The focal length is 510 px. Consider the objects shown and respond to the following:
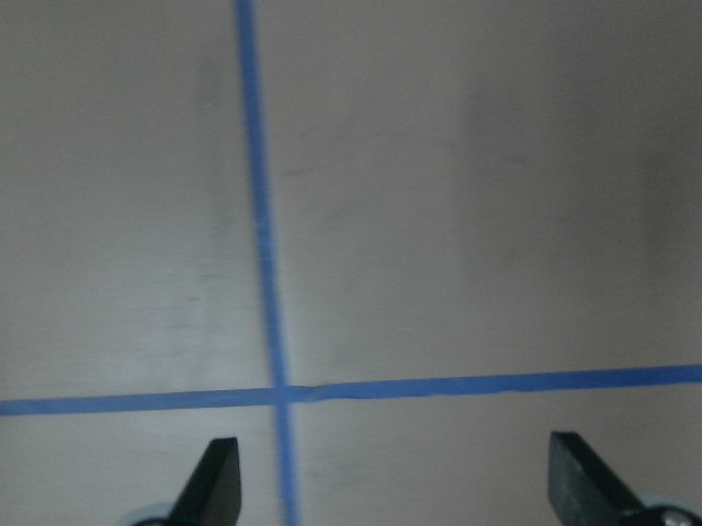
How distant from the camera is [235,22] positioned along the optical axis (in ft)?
0.841

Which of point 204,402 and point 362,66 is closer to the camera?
point 362,66

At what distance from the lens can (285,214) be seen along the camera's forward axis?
0.268 meters

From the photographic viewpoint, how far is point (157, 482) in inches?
11.79

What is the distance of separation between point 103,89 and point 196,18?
0.063 m

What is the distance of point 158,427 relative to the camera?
0.294 m

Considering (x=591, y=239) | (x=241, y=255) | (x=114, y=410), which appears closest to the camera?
(x=591, y=239)

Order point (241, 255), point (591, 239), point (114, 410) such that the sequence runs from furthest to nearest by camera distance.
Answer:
1. point (114, 410)
2. point (241, 255)
3. point (591, 239)

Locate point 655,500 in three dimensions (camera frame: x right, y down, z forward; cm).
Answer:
(16.0, 12.6, 26.8)

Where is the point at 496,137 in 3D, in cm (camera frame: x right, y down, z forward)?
(7.0, -6.2, 25.0)

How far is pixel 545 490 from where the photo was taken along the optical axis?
27.4 centimetres

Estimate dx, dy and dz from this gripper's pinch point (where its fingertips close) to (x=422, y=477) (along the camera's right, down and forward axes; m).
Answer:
(0.026, 0.060, 0.120)

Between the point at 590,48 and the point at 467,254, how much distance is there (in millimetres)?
113

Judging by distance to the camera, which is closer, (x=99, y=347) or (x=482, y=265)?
(x=482, y=265)

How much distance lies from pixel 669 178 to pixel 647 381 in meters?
0.103

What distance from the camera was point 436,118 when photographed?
25.2 centimetres

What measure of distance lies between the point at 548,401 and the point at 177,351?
20.3 cm

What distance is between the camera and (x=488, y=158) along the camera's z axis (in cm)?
25.2

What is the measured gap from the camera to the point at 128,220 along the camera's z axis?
0.278 m

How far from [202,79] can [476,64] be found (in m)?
0.138

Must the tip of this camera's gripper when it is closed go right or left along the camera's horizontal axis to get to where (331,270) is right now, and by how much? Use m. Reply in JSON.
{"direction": "left", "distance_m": 0.023}

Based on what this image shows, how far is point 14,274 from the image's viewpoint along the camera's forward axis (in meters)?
0.290

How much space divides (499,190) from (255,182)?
0.410 feet

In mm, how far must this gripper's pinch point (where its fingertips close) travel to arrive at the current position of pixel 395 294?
115

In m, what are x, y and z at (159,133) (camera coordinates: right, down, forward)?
(-0.102, -0.069, 0.269)

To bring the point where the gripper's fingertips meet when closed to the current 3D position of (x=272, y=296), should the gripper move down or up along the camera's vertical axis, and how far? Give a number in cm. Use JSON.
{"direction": "up", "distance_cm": 4.0}

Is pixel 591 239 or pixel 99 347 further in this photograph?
pixel 99 347
